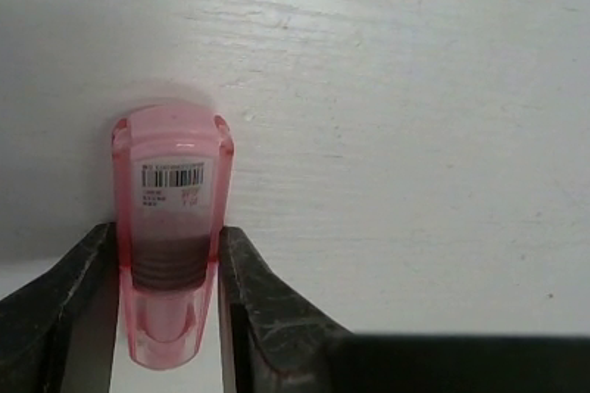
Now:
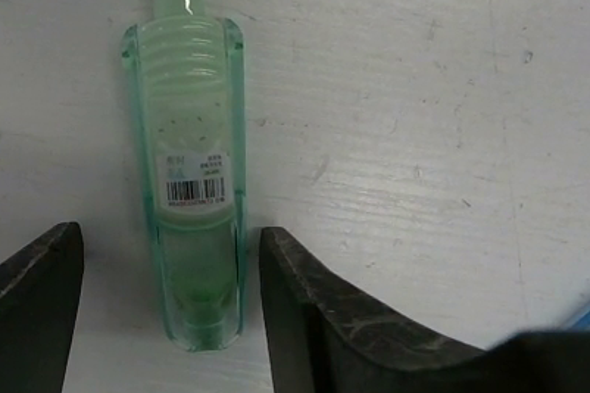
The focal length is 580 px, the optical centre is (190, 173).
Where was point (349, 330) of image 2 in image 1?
on the gripper
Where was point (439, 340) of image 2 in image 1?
on the gripper
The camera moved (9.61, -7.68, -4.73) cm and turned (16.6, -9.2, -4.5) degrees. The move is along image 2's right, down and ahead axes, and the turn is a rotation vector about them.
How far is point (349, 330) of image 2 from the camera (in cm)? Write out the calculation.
Match in image 1: it moves with the camera, so can't triangulate
Depth by eye ~ 8.1 cm
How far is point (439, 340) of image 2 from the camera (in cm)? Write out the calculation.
Match in image 1: it moves with the camera, so can't triangulate
Depth by eye ~ 7.6 cm
